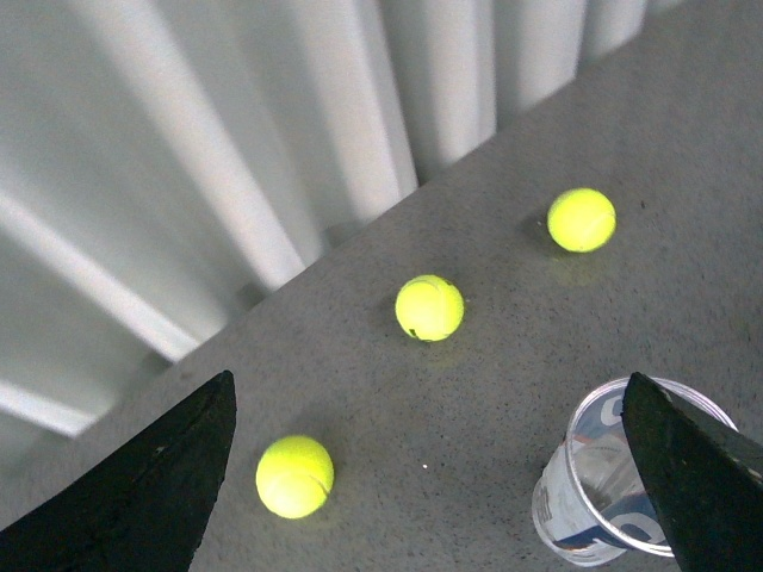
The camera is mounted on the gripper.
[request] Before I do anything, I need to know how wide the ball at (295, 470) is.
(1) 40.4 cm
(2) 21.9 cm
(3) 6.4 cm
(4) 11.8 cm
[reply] 3
